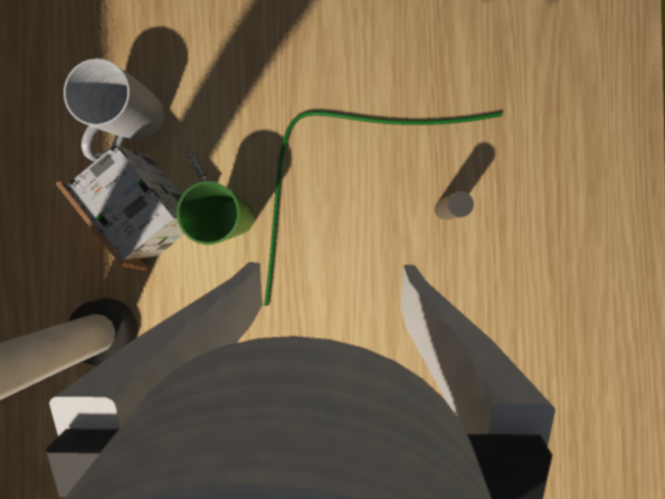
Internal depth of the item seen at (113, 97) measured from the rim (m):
0.078
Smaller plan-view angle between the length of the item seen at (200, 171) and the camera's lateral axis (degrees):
62
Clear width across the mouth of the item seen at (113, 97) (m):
0.076
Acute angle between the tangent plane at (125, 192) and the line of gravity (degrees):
90
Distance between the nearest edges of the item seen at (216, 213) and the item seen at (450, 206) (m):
0.242
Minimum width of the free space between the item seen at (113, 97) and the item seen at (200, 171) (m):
0.055
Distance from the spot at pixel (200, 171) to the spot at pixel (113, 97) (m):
0.158
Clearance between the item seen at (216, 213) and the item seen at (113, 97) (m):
0.124
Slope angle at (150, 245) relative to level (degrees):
89
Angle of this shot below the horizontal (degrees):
84
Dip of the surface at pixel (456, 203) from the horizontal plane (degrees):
1
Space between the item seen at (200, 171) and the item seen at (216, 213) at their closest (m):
0.035
